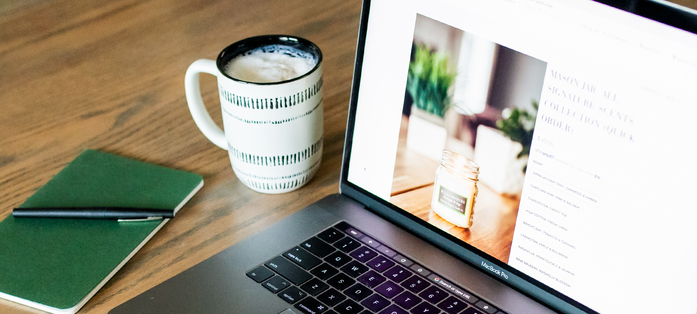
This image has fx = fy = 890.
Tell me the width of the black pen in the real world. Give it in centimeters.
0.9
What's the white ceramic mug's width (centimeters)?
10.4
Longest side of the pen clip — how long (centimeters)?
3.8
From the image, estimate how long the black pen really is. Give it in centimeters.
13.8
